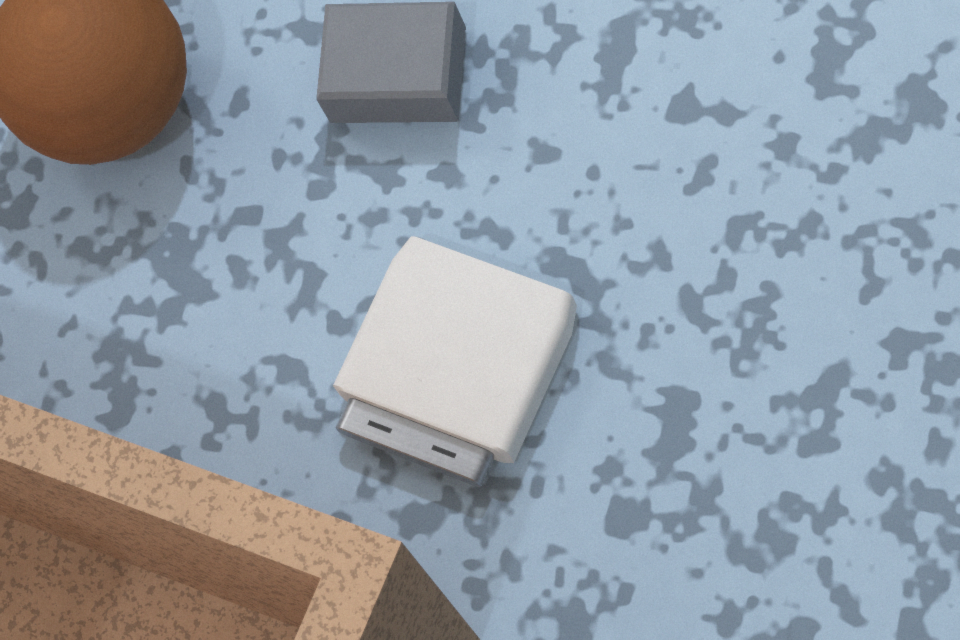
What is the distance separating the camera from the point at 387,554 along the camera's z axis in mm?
512

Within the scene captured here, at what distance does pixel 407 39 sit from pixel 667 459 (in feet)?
0.346

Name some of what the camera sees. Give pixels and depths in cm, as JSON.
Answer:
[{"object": "block", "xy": [391, 62], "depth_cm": 61.2}]

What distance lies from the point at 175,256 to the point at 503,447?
0.089 m

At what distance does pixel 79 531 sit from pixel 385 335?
74 millimetres

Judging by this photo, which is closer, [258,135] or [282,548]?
[282,548]

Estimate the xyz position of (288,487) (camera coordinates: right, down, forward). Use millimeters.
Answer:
(-40, 35, 601)

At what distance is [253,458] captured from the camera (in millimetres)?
604

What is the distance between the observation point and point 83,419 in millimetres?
615

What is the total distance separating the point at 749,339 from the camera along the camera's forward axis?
593 millimetres

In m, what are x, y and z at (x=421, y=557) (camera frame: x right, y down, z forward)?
(-0.012, 0.048, 0.590)

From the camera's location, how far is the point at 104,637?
59.4 cm

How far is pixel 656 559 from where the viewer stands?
1.906 feet

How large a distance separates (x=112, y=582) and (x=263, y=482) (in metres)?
0.037

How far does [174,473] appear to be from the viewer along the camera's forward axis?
1.723 feet

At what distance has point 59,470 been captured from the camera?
530 millimetres

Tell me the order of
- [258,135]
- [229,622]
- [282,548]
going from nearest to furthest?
[282,548] → [229,622] → [258,135]

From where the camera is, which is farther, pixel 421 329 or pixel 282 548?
pixel 421 329
